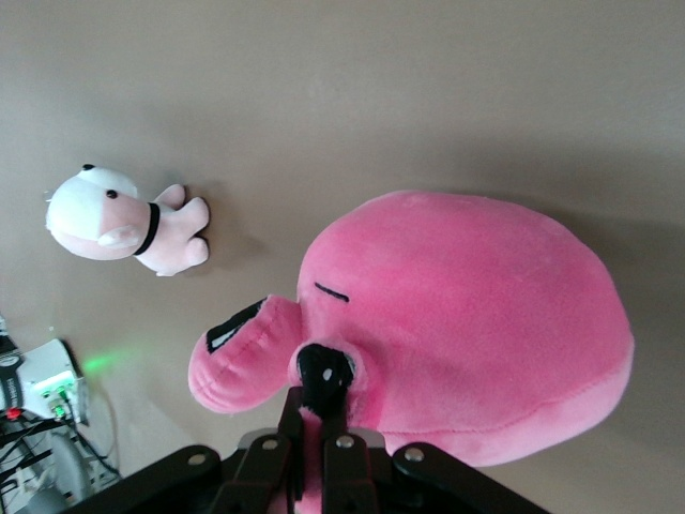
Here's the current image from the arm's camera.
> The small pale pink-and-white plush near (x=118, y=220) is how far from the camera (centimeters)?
47.3 cm.
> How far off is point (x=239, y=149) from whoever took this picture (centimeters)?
50.2 cm.
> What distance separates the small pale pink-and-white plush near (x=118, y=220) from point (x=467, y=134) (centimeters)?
39.0 cm.
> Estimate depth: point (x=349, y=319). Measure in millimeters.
185 mm.
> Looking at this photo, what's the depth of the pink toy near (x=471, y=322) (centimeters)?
17.9 cm.
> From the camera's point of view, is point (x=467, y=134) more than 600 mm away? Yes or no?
No.
